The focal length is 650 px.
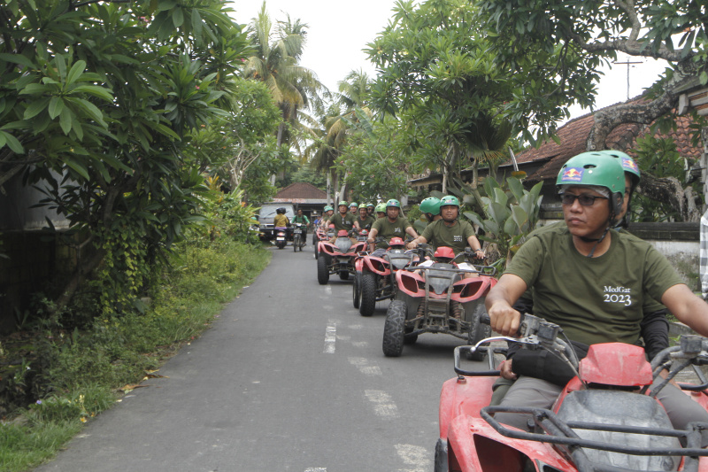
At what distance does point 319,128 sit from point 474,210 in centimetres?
2709

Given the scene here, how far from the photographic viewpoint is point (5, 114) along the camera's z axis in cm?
468

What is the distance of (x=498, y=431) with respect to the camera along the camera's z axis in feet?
7.49

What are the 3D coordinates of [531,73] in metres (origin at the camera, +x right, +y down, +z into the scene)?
(3.41, -3.11, 12.52)

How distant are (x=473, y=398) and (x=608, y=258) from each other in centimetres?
94

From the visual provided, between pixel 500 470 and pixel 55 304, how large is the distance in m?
6.41

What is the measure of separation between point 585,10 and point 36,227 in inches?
325

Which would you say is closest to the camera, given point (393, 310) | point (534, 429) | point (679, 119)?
point (534, 429)

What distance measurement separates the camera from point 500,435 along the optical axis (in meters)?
2.33

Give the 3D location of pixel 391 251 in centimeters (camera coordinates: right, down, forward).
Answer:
(57, 23, 991)

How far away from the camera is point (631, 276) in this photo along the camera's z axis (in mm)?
3090

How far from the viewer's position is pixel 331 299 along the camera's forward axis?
12391mm

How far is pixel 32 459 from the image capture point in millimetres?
4234

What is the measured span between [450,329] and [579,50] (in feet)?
22.7

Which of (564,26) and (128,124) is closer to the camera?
(128,124)

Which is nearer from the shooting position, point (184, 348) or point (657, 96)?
point (184, 348)

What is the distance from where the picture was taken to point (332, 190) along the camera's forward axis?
198ft

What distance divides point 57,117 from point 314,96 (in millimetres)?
34524

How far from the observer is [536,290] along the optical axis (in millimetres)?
3287

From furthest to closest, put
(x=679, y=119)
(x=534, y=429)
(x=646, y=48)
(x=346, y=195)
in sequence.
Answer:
(x=346, y=195), (x=679, y=119), (x=646, y=48), (x=534, y=429)

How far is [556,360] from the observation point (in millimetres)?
2785

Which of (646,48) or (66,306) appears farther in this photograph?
(646,48)

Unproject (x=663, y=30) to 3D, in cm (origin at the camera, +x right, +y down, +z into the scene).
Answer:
(385, -256, 812)
